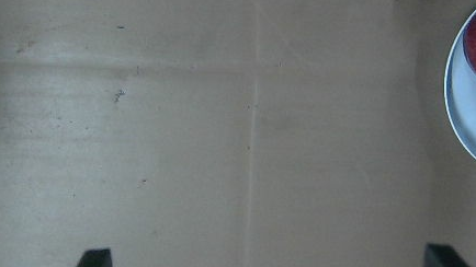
Would moving the gripper 10 centimeters in its pointing direction leave it still before the plate at (474, 105)? Return a boolean.

true

For the next grasp on the plate at (474, 105), shift left or shift right?

right

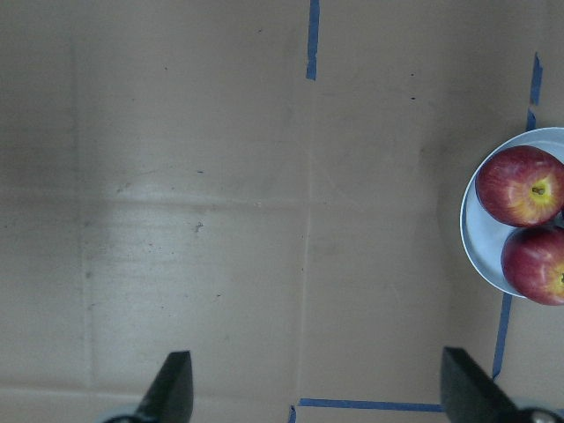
Would moving the gripper 10 centimeters in its pointing direction leave it still before the apple at (520, 184)? Return a boolean.

true

For the next grasp on the apple at (520, 184), shift left or shift right?

right

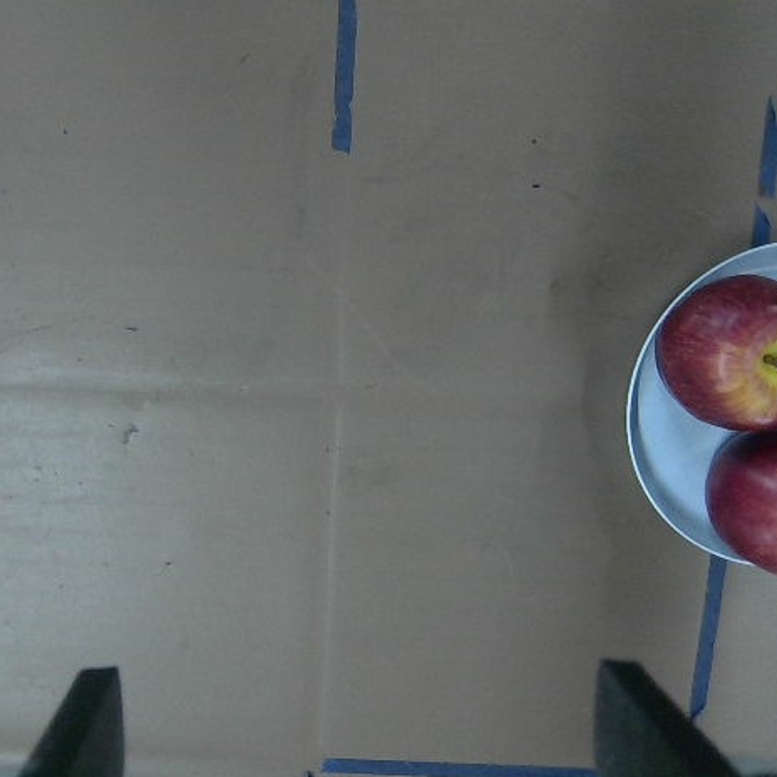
Would moving the gripper 69 centimeters in its pointing direction leave it still before the plate at (674, 444)? Return a boolean.

false

For the next grasp on the plate at (674, 444), shift left or shift right?

right

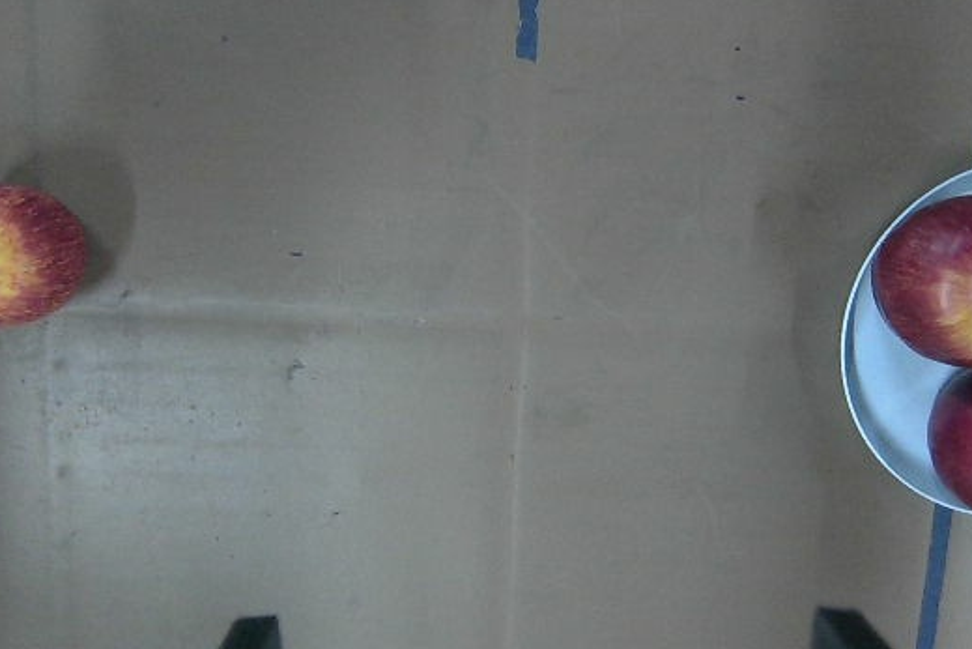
Would moving the gripper 50 centimeters in its pointing direction leave it still before the plate at (890, 384)? Return a boolean.

false

For the next grasp on the apple at (0, 249), shift left or shift right?

left

